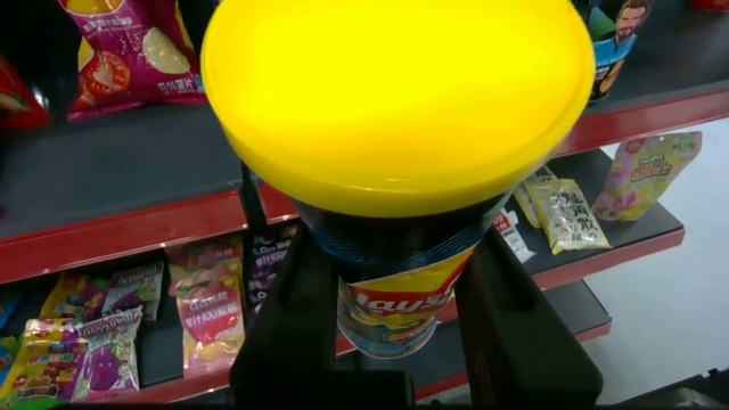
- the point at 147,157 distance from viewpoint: 38.3 centimetres
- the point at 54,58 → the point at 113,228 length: 31.1 centimetres
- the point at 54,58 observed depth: 47.8 centimetres
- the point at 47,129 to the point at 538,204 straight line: 86.5 centimetres
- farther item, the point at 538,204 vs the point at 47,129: The point at 538,204
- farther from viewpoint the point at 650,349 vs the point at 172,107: The point at 650,349
